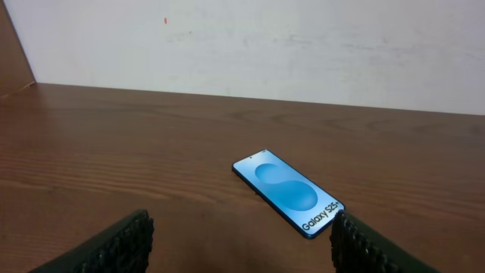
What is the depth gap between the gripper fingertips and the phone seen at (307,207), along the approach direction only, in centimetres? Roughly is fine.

Approx. 17 cm.

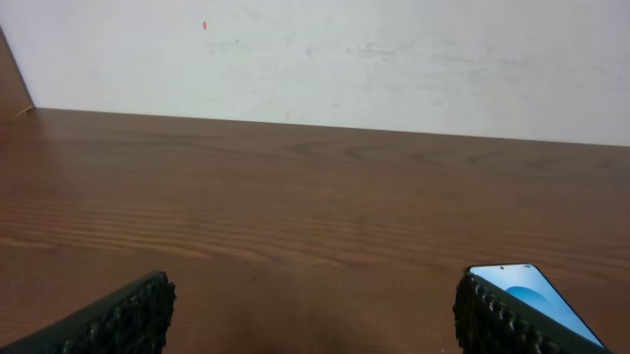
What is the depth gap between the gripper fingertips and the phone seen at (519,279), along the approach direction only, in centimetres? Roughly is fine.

Approx. 16 cm.

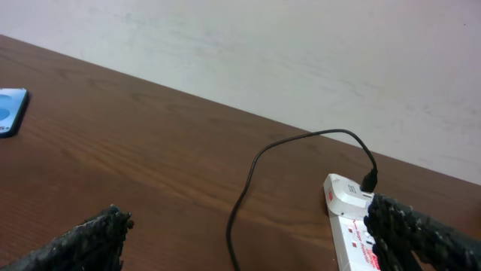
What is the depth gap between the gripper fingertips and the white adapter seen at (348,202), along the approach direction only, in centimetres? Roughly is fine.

Approx. 18 cm.

